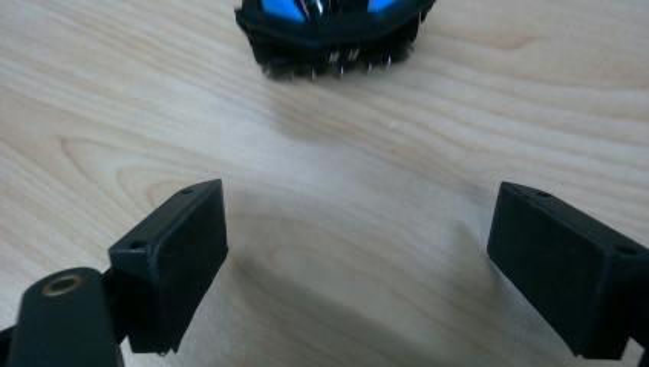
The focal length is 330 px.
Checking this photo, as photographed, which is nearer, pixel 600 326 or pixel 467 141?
pixel 600 326

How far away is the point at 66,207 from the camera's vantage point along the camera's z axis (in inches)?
4.65

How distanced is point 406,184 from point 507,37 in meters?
0.085

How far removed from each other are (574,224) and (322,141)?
81 mm

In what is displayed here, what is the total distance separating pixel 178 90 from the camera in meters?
0.138

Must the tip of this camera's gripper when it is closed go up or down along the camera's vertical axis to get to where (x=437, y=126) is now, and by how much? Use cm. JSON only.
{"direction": "up", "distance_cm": 2.8}

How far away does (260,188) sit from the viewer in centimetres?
11.7

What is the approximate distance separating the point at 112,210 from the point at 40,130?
0.175 feet

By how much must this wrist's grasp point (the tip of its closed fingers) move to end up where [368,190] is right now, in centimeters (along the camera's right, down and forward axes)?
(0.6, -0.4, 0.2)

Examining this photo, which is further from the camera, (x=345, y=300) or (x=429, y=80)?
(x=429, y=80)

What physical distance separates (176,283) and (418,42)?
0.132m

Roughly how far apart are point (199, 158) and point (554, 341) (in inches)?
4.99

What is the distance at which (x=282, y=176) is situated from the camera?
0.388 feet

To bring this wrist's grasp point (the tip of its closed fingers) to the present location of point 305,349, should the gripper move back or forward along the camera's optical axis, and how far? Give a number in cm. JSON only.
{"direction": "back", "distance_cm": 1.8}

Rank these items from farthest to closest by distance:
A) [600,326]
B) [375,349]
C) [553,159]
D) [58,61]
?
[58,61]
[553,159]
[375,349]
[600,326]

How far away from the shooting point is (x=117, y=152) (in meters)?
0.127

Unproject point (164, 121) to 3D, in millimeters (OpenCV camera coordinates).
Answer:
(-63, -25, 132)

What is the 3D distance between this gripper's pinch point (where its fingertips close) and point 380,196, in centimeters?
1.1

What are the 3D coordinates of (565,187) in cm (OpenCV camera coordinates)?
(8.1, 0.1, 11.1)

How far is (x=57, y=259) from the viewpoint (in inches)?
4.33

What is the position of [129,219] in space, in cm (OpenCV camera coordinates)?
(-6.7, 1.3, 11.5)

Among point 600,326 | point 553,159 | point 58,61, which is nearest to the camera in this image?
point 600,326

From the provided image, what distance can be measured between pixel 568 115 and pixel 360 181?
0.082 metres

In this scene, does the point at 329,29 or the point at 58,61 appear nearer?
the point at 329,29

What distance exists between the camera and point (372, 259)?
104mm

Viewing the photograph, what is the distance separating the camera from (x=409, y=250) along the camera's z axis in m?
0.105

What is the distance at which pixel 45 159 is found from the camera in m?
0.127
